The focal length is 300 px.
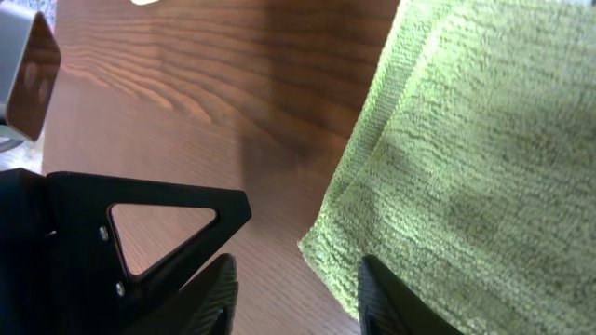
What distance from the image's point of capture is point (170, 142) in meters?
0.27

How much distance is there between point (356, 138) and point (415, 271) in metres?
0.06

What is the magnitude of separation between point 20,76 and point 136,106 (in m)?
0.23

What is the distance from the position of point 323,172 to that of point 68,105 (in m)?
0.48

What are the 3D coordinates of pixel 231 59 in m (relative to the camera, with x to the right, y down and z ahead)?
(-0.046, -0.078, 0.219)

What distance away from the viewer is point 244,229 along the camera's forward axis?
207 millimetres

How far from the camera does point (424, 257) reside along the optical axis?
4.89 inches

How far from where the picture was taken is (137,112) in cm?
31.4

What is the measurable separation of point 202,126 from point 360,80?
5.43 inches

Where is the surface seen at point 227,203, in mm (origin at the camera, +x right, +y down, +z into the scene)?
(-32, 18, 145)

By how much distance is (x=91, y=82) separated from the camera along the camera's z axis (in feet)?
1.33

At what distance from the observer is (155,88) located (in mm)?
290

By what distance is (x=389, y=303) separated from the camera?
65 millimetres

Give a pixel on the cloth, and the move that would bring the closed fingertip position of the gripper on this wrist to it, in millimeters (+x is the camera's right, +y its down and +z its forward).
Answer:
(466, 140), offset (65, -45, 20)

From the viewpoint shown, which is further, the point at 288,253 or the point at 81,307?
the point at 288,253

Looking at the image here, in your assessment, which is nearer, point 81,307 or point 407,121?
point 81,307

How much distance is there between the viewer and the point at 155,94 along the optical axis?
29.0 centimetres

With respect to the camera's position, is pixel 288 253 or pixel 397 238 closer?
pixel 397 238
